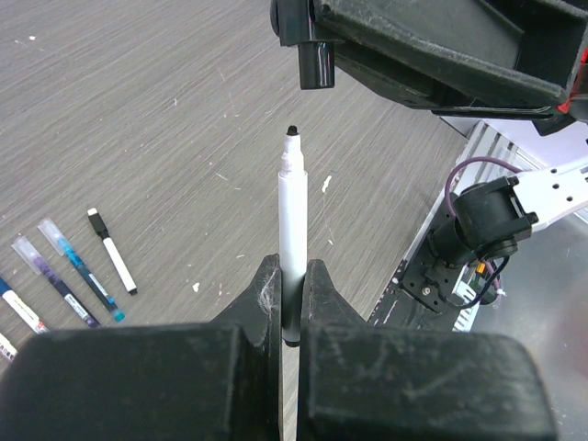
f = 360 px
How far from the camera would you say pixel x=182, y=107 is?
Approximately 0.513 m.
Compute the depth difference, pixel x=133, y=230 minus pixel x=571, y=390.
Something like -0.073 m.
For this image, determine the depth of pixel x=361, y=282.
Looks like 0.477 m.
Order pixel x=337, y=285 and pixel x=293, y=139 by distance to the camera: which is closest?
Pixel x=293, y=139 is closer.
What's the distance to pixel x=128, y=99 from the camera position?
I'd say 0.493 m.
